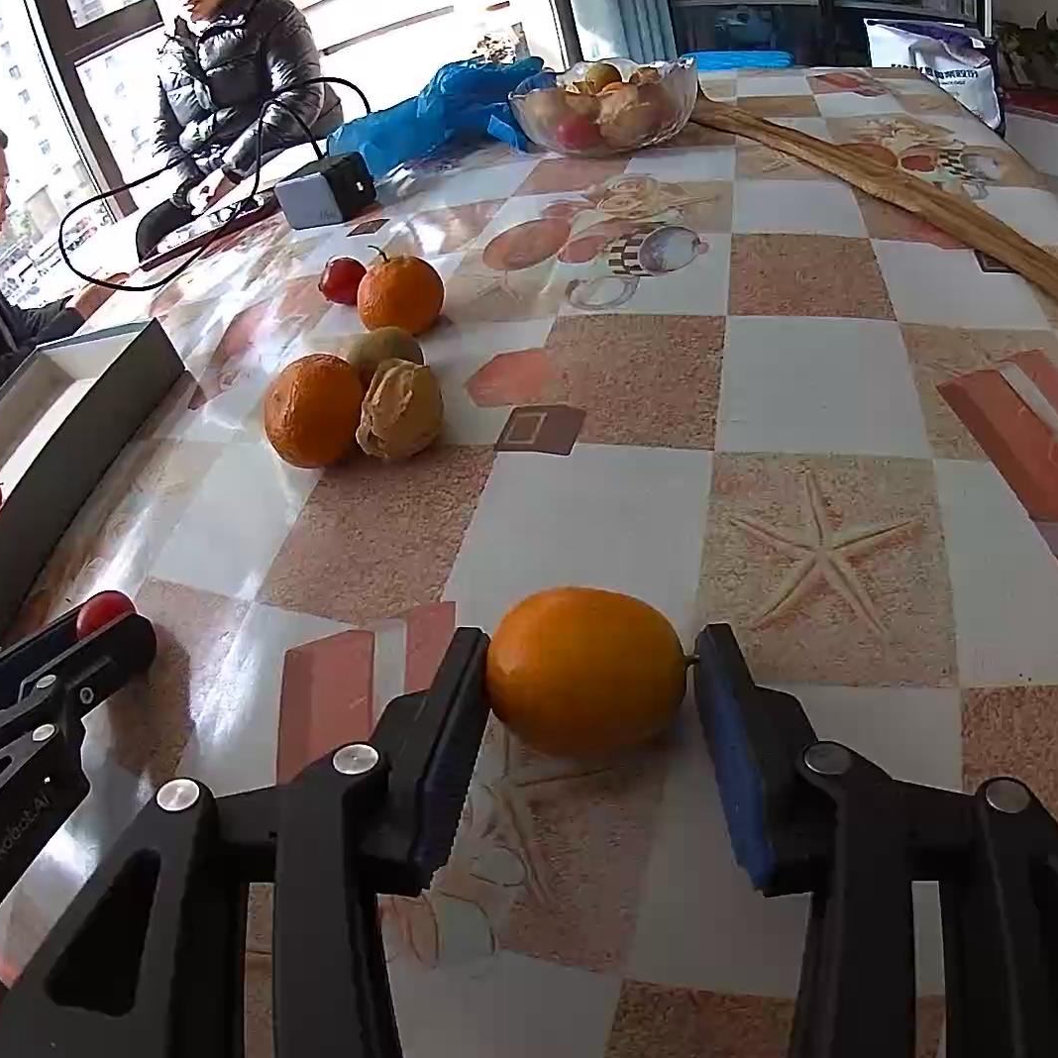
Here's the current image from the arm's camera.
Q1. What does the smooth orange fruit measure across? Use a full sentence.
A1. The smooth orange fruit is roughly 1.4 inches across.

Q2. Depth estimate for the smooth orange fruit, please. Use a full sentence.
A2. From where the picture was taken, the smooth orange fruit is about 4.0 inches away.

